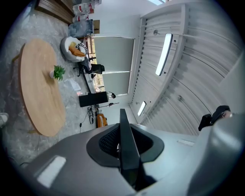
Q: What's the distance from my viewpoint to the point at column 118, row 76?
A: roughly 121.1 in
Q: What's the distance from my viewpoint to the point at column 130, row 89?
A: roughly 152.3 in
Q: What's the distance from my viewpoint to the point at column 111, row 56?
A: roughly 89.9 in
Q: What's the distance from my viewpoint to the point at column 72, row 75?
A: roughly 54.9 in
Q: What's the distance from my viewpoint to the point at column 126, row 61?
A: roughly 102.7 in
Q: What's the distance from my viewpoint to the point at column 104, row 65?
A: roughly 96.2 in
